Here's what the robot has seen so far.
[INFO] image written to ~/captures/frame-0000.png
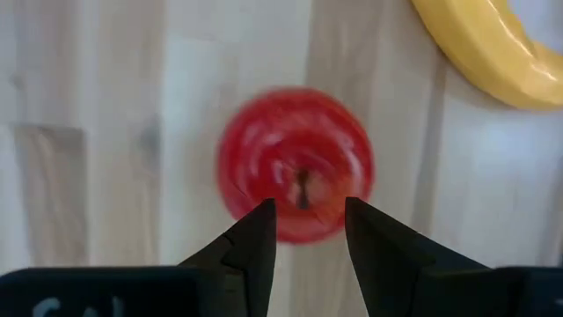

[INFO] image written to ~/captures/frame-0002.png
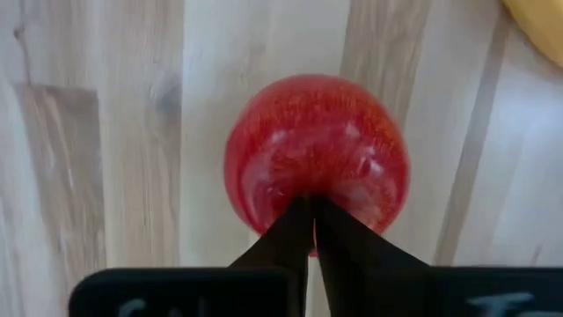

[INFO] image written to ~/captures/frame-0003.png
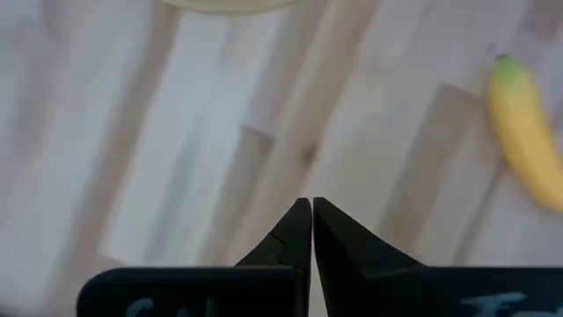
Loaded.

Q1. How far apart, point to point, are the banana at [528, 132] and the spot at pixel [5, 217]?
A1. roughly 53.1 centimetres

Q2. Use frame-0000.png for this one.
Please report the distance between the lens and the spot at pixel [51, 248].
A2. roughly 17.7 centimetres

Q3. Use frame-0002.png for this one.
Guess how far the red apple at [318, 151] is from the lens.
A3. roughly 10.2 centimetres

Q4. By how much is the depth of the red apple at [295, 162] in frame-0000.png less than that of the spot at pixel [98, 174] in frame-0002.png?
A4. 3.5 centimetres

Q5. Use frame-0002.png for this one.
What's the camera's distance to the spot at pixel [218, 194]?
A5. roughly 17.5 centimetres

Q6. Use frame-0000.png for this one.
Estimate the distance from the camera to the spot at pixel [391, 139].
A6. roughly 20.2 centimetres

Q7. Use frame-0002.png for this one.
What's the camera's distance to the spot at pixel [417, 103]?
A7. roughly 17.5 centimetres

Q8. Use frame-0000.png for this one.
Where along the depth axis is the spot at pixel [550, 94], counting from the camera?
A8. roughly 18.2 centimetres

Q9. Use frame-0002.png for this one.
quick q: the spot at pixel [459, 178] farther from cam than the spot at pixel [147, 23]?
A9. yep

